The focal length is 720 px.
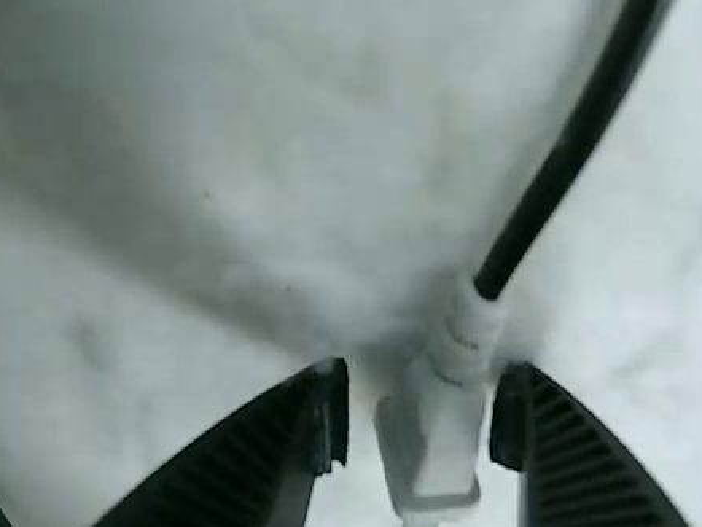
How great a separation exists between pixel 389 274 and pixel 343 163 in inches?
0.78

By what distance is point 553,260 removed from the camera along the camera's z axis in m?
0.094

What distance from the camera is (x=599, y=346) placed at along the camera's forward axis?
0.345 ft

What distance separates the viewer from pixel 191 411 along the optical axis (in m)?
0.137

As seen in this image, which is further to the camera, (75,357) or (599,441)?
(75,357)

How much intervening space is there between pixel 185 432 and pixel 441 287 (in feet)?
0.226

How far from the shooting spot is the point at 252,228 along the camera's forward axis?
0.099 meters

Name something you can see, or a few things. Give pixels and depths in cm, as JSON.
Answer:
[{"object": "white plug", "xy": [433, 445], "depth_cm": 10.8}]

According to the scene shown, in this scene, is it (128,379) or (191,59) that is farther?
(128,379)

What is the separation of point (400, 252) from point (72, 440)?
0.306 feet

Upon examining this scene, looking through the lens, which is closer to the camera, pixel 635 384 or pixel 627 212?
pixel 627 212

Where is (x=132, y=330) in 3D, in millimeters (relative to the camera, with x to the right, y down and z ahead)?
(-36, 11, 121)

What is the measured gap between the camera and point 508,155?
3.28 inches

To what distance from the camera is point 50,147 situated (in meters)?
0.094

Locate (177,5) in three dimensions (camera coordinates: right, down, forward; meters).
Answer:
(-0.018, -0.027, 0.077)

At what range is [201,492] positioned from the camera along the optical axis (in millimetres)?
97

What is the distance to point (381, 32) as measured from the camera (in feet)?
0.247

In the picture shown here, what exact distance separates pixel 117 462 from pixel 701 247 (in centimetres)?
12.5
